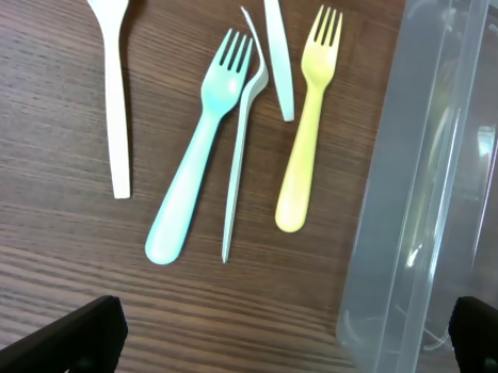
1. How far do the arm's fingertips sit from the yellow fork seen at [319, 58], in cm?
approx 20.3 cm
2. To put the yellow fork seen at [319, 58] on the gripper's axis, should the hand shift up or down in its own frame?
To aim directly at the yellow fork seen at [319, 58], the end effector must shift, in its own frame, up.
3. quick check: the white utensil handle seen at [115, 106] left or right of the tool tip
It's left for the white utensil handle seen at [115, 106].
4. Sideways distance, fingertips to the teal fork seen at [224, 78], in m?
Looks like 0.044 m left.
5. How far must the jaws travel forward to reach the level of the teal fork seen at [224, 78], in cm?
Still 17.0 cm.
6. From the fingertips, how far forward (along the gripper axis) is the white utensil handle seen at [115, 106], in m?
0.145 m from the fingertips.
